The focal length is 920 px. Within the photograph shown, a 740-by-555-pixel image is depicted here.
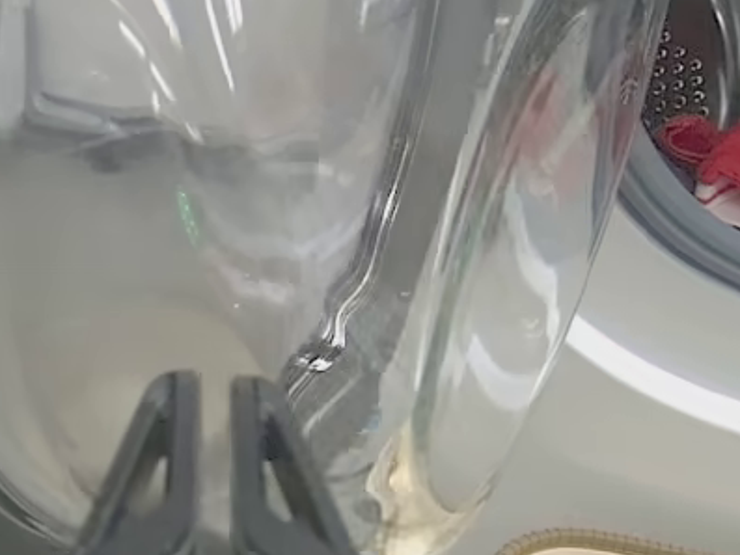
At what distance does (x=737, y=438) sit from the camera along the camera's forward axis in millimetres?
513

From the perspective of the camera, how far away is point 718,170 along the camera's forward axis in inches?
20.21

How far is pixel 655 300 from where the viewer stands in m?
0.509

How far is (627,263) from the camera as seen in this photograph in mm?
504

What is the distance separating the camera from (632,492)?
54.9 centimetres

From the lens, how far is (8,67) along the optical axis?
133 millimetres

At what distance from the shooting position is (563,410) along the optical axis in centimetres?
53.5
